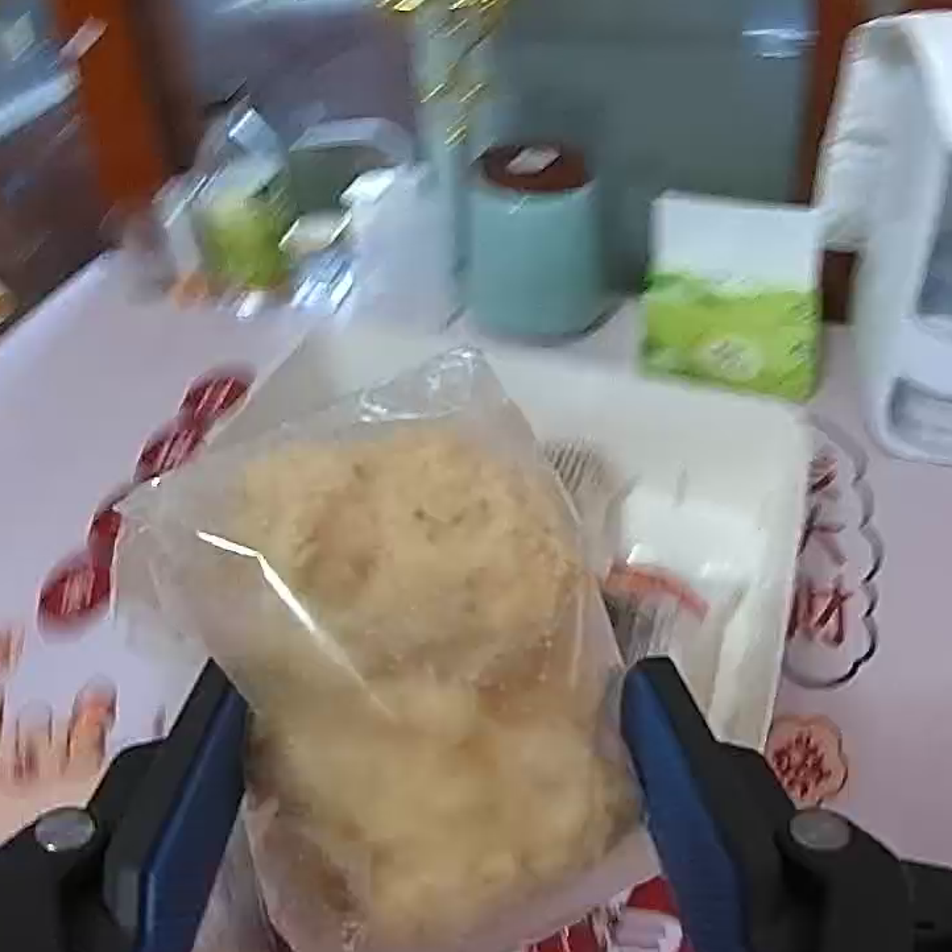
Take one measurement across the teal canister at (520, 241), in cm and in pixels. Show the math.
Actual span ≈ 10.0 cm
Edges: (467, 241), (600, 241)
Span in pixels = 600 − 467 = 133 px
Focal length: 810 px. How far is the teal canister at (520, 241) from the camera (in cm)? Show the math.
Distance = focal length × actual span / span in pixels = 810 × 10.0 / 133 = 60.9 cm
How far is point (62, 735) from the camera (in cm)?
39.5
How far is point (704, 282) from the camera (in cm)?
54.7
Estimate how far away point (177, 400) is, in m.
0.611
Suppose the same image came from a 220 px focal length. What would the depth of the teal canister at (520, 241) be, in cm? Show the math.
Distance = focal length × actual span / span in pixels = 220 × 10.0 / 133 = 16.5 cm
